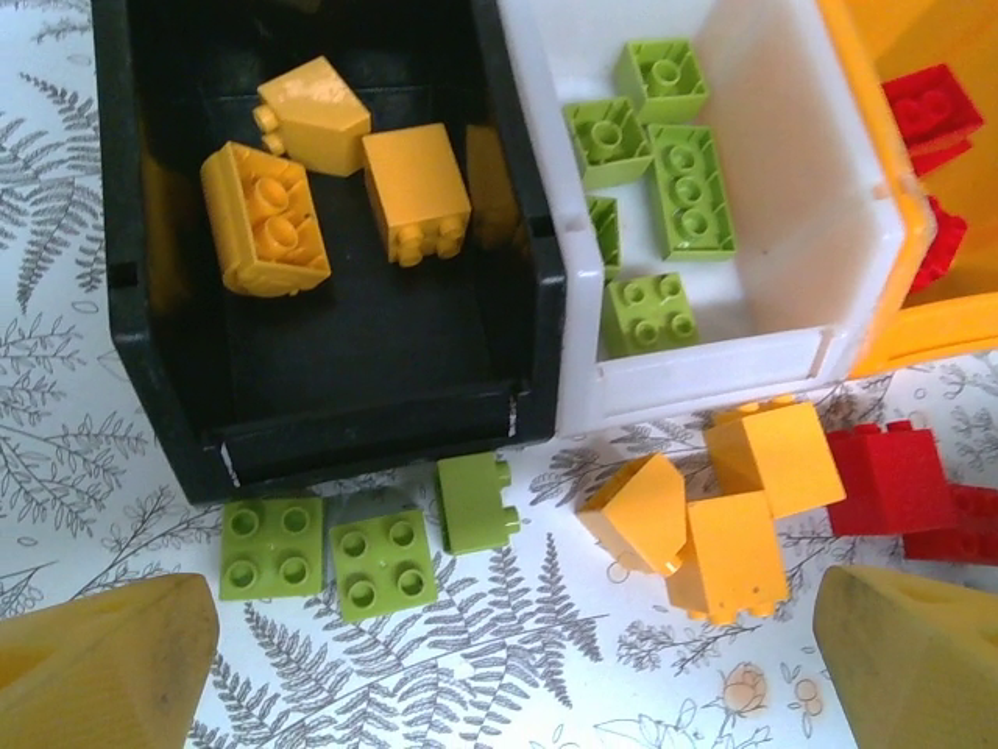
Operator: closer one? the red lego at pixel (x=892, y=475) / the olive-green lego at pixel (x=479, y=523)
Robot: olive-green lego
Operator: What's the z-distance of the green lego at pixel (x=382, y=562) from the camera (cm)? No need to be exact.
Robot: 20
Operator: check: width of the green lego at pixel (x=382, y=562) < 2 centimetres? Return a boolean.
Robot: False
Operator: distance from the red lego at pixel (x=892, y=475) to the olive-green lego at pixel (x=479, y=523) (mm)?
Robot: 160
